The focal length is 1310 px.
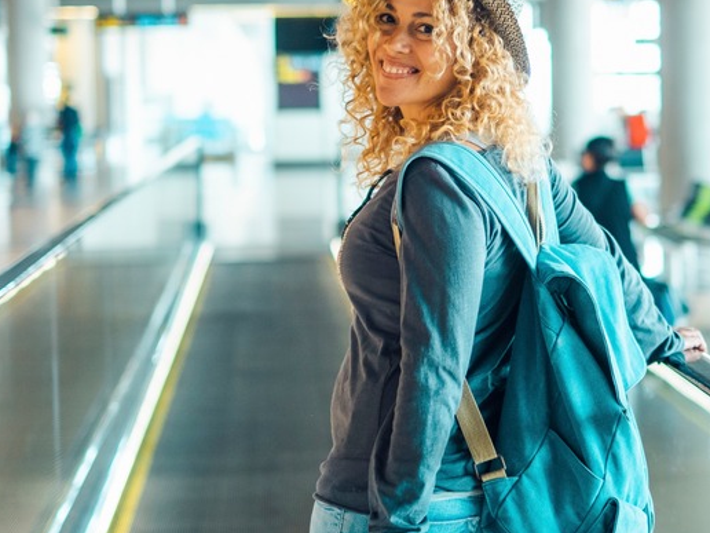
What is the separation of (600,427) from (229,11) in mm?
32675

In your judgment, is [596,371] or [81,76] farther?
[81,76]

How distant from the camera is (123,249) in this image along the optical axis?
312 inches

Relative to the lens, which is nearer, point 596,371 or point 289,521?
point 596,371

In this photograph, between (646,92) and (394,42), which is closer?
(394,42)

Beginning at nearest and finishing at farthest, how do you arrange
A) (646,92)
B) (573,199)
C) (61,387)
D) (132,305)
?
1. (573,199)
2. (61,387)
3. (132,305)
4. (646,92)

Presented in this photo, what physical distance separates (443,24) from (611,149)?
217 inches

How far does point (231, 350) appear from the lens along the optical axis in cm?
950

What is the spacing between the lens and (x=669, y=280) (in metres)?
11.6

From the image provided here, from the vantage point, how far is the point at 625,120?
83.5ft

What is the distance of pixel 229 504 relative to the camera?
19.7 ft

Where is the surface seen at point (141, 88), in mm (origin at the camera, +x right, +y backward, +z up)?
(-5662, -34482, 4697)

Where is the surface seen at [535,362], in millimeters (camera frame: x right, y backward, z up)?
(236, -1708, -126)

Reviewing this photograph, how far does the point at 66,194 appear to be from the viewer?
18.1m

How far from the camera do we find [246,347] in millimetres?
9619

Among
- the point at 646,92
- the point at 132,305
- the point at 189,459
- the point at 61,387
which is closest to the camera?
the point at 61,387

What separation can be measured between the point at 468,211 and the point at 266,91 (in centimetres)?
3067

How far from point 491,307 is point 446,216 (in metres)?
0.21

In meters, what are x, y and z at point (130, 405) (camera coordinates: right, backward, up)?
(-1.27, -7.35, -0.78)

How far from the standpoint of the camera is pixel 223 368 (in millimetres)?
8916

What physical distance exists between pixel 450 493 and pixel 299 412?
599 centimetres

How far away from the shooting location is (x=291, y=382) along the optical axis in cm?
846

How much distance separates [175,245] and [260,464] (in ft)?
18.2
